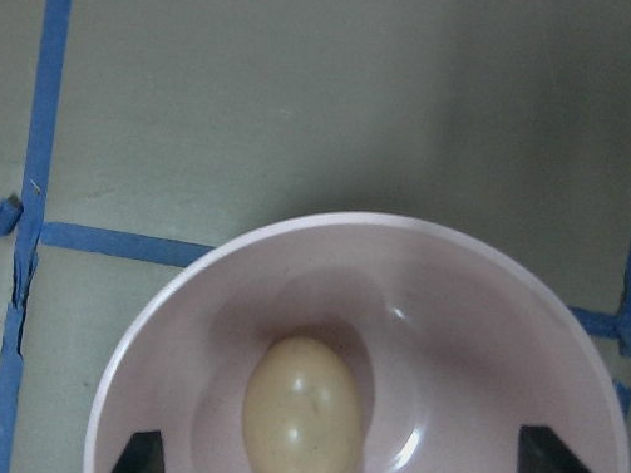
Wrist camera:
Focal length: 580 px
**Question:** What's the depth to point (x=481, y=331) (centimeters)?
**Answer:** ~19.5 cm

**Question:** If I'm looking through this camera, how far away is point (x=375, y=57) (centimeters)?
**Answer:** ~22.1 cm

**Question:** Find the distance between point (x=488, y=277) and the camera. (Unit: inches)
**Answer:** ~6.7 in

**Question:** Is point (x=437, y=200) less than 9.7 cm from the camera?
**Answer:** No

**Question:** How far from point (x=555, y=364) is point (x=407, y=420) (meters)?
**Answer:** ~0.069 m

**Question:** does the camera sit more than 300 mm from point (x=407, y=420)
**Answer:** No

